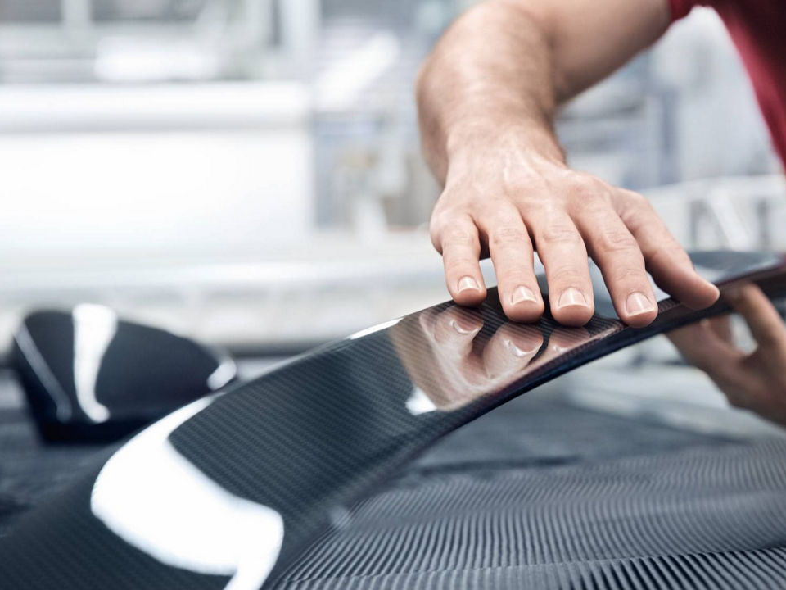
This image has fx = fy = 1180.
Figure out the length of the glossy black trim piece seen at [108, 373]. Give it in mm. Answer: Around 200 mm.
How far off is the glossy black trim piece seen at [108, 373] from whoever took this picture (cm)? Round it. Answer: Around 105 cm.
